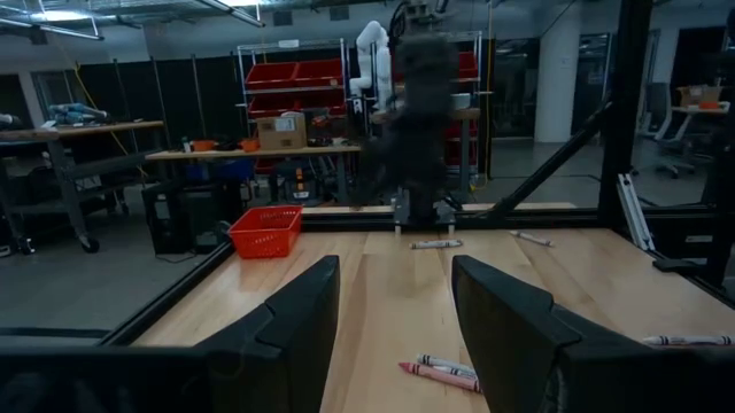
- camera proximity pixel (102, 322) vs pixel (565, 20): Pixel (102, 322).
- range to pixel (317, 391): 8 cm.
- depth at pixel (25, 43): 404 cm.
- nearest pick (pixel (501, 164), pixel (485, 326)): Pixel (485, 326).
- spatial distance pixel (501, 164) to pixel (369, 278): 381 cm.
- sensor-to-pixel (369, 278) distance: 57 cm.
